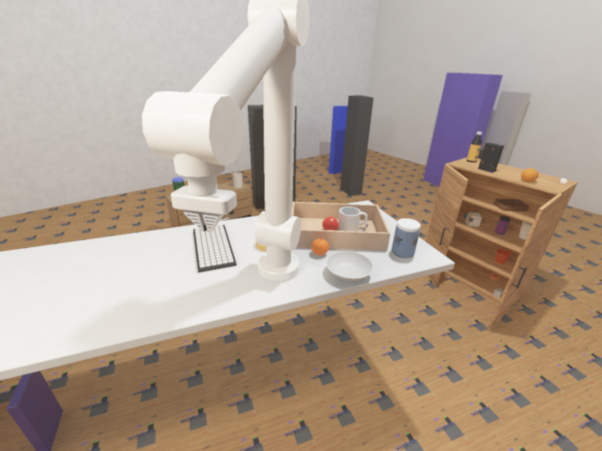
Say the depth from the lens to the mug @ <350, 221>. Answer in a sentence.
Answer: In this image, the depth of the mug @ <350, 221> is roughly 125.7 cm.
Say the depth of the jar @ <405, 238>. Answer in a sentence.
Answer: In this image, the depth of the jar @ <405, 238> is roughly 109.0 cm.
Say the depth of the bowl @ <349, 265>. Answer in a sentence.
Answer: In this image, the depth of the bowl @ <349, 265> is roughly 107.8 cm.
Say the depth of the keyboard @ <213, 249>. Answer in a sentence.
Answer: In this image, the depth of the keyboard @ <213, 249> is roughly 112.4 cm.
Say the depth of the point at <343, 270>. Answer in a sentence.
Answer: In this image, the depth of the point at <343, 270> is roughly 105.4 cm.
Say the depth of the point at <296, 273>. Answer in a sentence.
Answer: In this image, the depth of the point at <296, 273> is roughly 101.8 cm.
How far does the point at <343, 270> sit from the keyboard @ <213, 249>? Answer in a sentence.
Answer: The point at <343, 270> lies at a distance from the keyboard @ <213, 249> of about 47.7 cm.
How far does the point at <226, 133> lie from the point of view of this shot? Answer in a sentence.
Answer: The z-distance from the camera to the point at <226, 133> is 49.0 cm.
